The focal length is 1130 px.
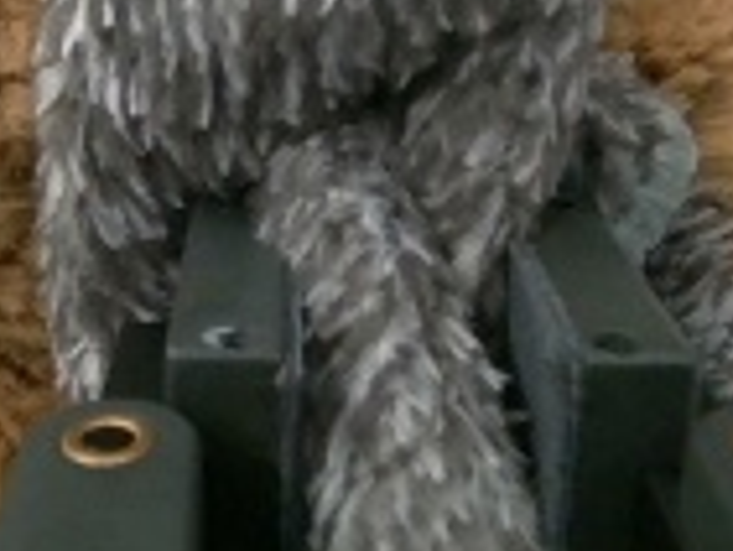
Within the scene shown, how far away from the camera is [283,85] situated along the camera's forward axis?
0.293 feet

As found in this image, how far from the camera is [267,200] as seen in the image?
0.091 metres

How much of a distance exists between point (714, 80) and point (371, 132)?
56 mm

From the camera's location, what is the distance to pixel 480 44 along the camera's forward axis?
9.1 centimetres

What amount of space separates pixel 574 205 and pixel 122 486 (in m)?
0.048

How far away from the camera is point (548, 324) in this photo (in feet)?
0.269

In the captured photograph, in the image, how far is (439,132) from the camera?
92mm

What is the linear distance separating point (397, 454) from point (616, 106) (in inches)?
1.87

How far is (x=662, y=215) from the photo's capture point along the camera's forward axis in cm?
10.8

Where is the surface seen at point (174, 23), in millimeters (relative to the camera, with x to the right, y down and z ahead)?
(-15, -20, 86)

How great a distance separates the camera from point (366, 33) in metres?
0.088

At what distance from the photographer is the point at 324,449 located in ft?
0.259

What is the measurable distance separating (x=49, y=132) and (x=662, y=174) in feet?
0.183

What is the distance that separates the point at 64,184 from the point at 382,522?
1.50 inches

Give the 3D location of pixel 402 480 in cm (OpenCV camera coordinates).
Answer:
(0.2, 1.3, 7.5)

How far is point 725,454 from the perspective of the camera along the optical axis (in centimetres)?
7.2

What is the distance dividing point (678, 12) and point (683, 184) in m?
0.034

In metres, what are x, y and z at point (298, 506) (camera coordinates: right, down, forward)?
(-0.005, 0.016, 0.080)
